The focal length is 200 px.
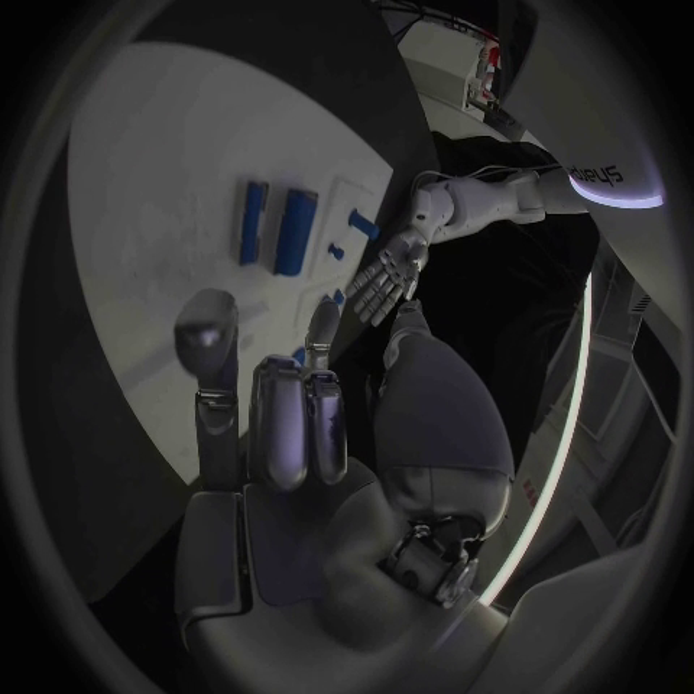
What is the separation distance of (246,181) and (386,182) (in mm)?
268

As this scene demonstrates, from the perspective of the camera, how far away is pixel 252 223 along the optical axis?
120 mm

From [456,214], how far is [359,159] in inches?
10.05

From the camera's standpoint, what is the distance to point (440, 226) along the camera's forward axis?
0.344 m

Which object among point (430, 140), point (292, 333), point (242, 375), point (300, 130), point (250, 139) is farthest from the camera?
point (430, 140)

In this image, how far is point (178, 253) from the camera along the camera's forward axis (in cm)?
9.8

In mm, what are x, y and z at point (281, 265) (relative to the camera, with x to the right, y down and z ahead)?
(-57, -60, 169)

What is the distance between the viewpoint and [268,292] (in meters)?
0.204

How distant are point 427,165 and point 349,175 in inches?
14.81

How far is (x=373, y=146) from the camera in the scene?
0.696 feet

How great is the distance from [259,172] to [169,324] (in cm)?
11.7

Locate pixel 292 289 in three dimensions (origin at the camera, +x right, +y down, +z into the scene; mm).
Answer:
(-64, -58, 240)

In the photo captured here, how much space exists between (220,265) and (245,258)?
0.023 m

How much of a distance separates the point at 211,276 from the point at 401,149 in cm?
34.4

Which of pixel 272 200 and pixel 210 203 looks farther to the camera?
pixel 272 200

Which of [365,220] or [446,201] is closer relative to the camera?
[365,220]

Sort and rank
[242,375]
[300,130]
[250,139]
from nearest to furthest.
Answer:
[250,139] → [300,130] → [242,375]

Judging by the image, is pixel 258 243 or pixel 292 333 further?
pixel 292 333

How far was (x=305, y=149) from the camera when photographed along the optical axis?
0.461ft

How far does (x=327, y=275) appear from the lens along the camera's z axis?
0.953 ft

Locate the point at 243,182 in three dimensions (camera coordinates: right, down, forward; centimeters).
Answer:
(-7.4, -9.7, 11.4)

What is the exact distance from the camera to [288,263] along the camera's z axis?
6.68 inches

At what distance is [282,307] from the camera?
23.9 centimetres
